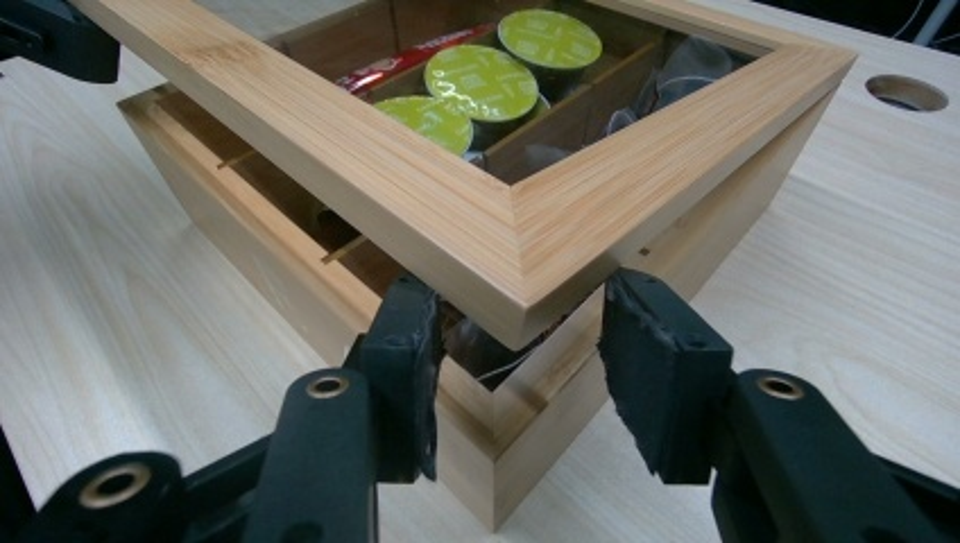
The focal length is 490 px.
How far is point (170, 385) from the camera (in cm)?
20.8
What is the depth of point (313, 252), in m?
0.153
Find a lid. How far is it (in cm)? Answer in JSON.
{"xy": [544, 37], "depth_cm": 24.6}
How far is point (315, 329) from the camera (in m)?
0.185
